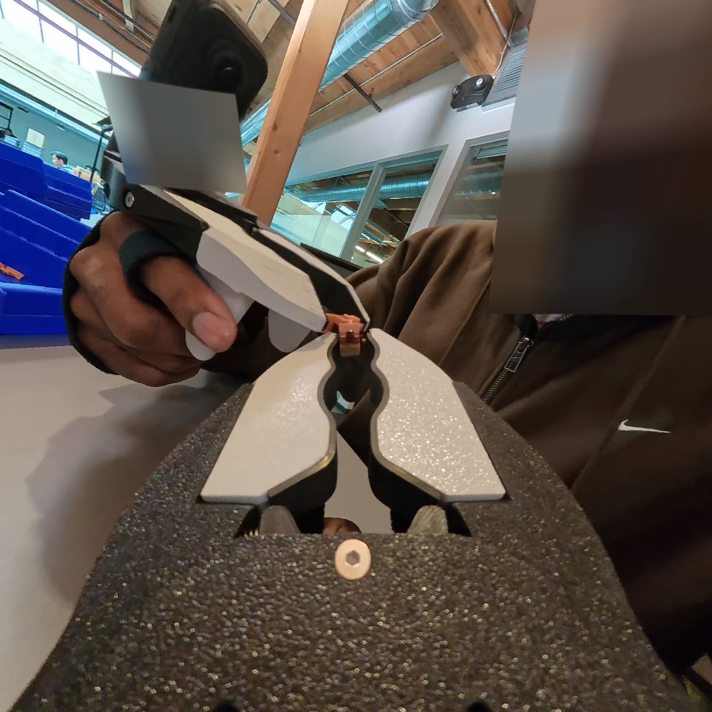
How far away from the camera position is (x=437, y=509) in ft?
0.198

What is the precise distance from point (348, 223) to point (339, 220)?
21.4cm

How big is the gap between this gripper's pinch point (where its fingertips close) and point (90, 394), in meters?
0.237

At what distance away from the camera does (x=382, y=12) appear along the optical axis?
183.0cm

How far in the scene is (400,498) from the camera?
71 mm

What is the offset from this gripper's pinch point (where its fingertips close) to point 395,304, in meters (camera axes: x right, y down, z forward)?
(0.052, -0.057, 0.245)

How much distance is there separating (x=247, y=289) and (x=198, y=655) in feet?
0.329

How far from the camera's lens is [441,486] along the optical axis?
65 millimetres

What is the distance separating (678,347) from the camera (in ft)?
0.668

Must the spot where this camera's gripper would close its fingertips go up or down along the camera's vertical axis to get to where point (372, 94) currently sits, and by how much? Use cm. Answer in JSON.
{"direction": "up", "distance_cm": 303.9}

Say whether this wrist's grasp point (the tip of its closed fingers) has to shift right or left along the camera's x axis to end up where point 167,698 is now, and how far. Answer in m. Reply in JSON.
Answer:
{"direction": "left", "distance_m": 0.022}

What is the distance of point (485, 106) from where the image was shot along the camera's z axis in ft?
7.054

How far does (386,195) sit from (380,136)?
567 mm

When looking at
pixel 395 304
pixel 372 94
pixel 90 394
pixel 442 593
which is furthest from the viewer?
pixel 372 94

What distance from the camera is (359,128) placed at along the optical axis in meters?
3.619

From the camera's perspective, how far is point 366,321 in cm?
14.6

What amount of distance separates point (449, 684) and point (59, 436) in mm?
252

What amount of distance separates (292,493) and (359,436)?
1.066 feet

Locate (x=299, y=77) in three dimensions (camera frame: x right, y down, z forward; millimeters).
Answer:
(-294, -1456, 1562)

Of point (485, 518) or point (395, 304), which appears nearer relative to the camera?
point (485, 518)

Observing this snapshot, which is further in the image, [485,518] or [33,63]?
[33,63]

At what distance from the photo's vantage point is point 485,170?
2.340 meters

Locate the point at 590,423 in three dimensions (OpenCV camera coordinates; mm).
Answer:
(171, 49, 218)

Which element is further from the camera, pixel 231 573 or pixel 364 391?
pixel 364 391

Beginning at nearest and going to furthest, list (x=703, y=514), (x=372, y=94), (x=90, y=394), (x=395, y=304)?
1. (x=703, y=514)
2. (x=90, y=394)
3. (x=395, y=304)
4. (x=372, y=94)

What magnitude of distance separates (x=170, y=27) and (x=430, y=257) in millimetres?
295

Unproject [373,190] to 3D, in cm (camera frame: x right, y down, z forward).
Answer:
(18.9, -178.2, 320.8)
